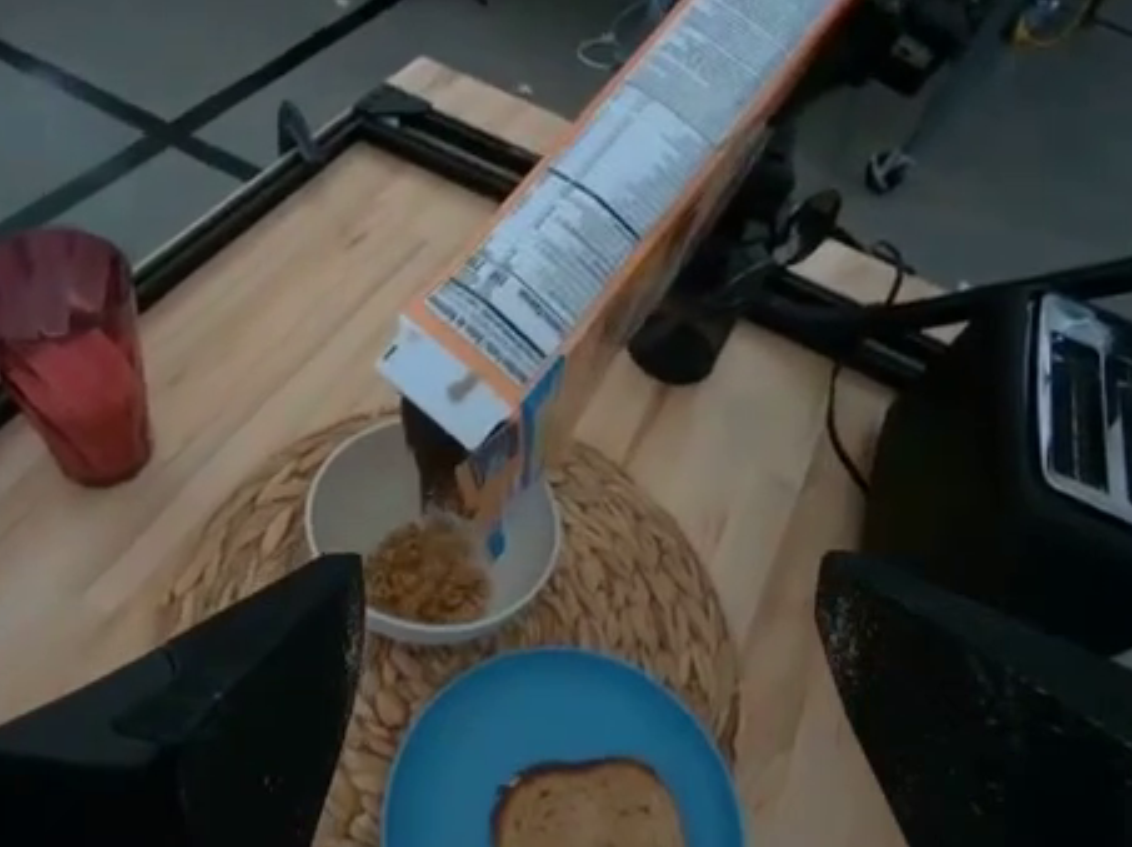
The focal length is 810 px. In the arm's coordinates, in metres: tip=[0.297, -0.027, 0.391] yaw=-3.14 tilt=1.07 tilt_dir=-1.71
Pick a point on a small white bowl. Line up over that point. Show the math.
Small white bowl: pixel (361, 505)
Spot straight below the gripper: below the image
Gap right in the image ≈ -0.040 m
Gap up in the image ≈ 0.252 m
Image right, in the arm's axes = (cos(yaw), sin(yaw)) = (cos(-3.14), sin(-3.14)) = (-1.000, -0.002)
Image up, in the arm's axes = (-sin(yaw), cos(yaw)) = (0.002, -1.000)
Move = gap right × image right + gap up × image up = -0.040 × (-1.000, -0.002) + 0.252 × (0.002, -1.000) = (0.041, -0.252) m
Target = tip + move = (0.297, -0.027) + (0.041, -0.252) = (0.338, -0.279) m
Length of the move = √(0.041² + (-0.252)²) = 0.255 m
Lined up before the move (within 0.02 m)? 0.255 ≥ 0.02, so no
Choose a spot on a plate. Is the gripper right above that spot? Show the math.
Plate: pixel (543, 705)
Spot straight below the gripper: below the image
Gap right in the image ≈ 0.086 m
Gap up in the image ≈ 0.143 m
Image right, in the arm's axes = (cos(yaw), sin(yaw)) = (cos(-3.14), sin(-3.14)) = (-1.000, -0.002)
Image up, in the arm's axes = (-sin(yaw), cos(yaw)) = (0.002, -1.000)
Move = gap right × image right + gap up × image up = 0.086 × (-1.000, -0.002) + 0.143 × (0.002, -1.000) = (-0.086, -0.143) m
Target = tip + move = (0.297, -0.027) + (-0.086, -0.143) = (0.211, -0.170) m
Length of the move = √((-0.086)² + (-0.143)²) = 0.167 m
Lined up (within 0.02 m)? 0.167 ≥ 0.02, so no
